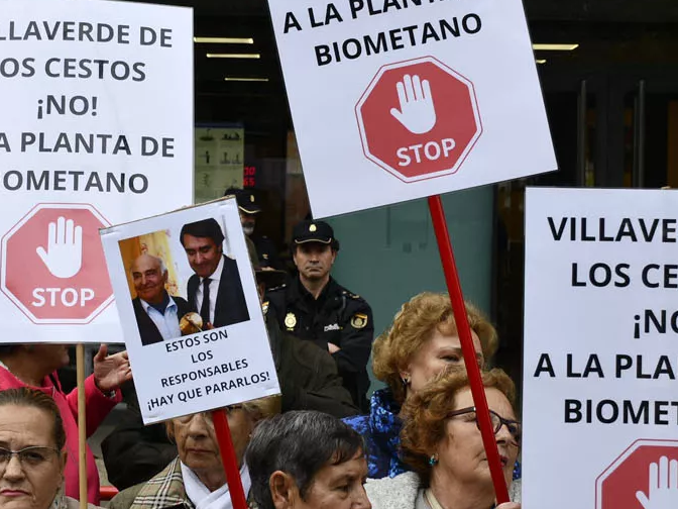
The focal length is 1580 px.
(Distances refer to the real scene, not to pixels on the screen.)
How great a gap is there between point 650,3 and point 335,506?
8888 millimetres

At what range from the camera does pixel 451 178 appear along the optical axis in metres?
4.22

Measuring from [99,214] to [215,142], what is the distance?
7684mm

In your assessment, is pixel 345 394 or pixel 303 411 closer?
pixel 303 411

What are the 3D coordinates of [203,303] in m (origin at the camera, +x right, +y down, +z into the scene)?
(-0.32, 0.11, 3.69)

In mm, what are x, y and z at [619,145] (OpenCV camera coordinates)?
(2146, -832, 12158)

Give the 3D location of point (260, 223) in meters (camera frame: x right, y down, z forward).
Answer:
(-0.59, -0.23, 11.97)

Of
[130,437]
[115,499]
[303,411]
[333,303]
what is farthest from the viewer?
[333,303]

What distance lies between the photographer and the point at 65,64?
13.8 feet

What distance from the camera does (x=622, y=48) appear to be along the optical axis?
12.1 metres

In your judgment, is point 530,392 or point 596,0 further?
point 596,0

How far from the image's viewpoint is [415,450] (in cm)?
468

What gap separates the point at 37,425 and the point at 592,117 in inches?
339

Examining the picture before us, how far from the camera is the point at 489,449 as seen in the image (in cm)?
403

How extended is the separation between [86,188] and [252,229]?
5338 millimetres

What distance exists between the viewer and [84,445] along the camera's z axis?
4147mm

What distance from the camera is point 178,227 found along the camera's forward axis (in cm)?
365

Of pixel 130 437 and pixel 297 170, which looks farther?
pixel 297 170

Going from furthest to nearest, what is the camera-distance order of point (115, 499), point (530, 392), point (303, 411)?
point (115, 499) > point (303, 411) > point (530, 392)

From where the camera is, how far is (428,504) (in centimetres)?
465

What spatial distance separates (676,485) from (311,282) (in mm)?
4815

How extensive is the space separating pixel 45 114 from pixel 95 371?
1.67 metres

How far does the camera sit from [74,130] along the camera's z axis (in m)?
4.23
